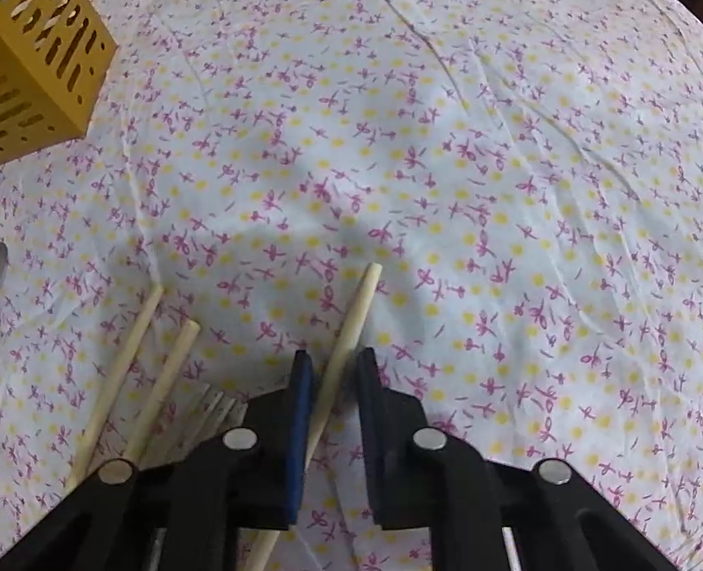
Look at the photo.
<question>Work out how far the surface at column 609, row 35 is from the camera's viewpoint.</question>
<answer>159 mm</answer>
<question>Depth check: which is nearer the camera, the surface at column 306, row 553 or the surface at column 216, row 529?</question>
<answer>the surface at column 216, row 529</answer>
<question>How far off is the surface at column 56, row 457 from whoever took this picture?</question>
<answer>127 mm</answer>
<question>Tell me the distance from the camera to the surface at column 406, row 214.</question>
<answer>141 mm</answer>
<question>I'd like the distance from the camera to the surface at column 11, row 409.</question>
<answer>133 mm</answer>
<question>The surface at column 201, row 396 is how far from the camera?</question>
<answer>131 mm</answer>
